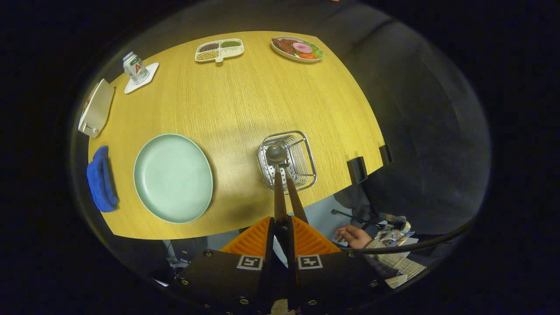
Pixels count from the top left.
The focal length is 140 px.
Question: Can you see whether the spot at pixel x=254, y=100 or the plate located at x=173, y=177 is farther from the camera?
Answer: the spot at pixel x=254, y=100

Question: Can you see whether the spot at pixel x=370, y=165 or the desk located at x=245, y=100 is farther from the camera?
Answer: the spot at pixel x=370, y=165

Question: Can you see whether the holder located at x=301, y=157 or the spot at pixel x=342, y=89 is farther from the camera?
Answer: the spot at pixel x=342, y=89

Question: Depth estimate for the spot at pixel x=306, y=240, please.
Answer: about 9.4 centimeters

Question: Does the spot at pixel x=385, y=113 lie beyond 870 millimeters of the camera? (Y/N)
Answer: N

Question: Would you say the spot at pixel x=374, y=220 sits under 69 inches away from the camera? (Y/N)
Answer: Y

